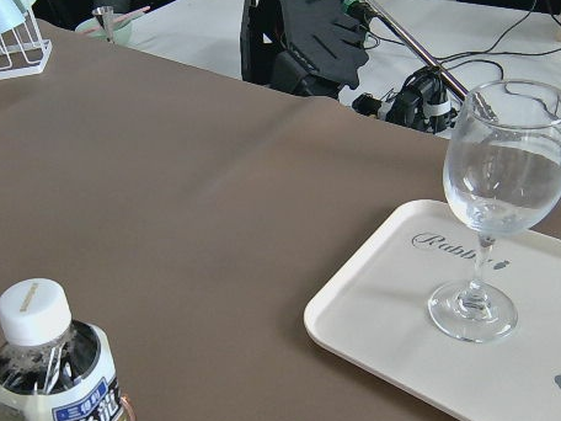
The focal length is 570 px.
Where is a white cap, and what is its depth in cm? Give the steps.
Location: (35, 313)
Opposite edges: (0, 323), (66, 301)
Apparent size = √((66 − 0)² + (323 − 301)²) = 70 px
Physical size ≈ 3.1 cm
Distance = focal length × physical size / apparent size = 570 × 3.1 / 70 = 25.2 cm
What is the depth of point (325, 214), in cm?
61.4
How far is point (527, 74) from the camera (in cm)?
100.1
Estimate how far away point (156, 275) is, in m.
0.579
